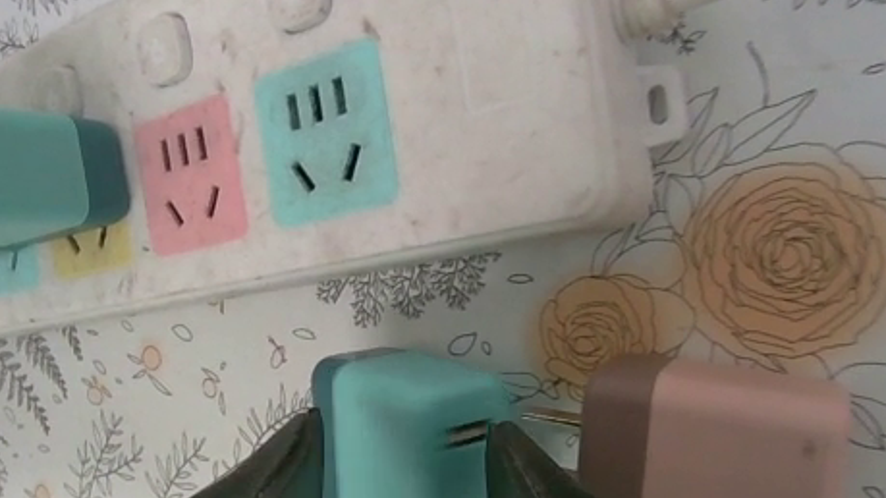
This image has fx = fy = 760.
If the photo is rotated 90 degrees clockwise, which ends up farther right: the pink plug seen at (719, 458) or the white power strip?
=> The white power strip.
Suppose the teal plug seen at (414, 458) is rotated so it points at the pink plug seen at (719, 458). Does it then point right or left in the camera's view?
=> Right.
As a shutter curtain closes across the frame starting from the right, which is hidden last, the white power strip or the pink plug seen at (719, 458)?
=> The white power strip.
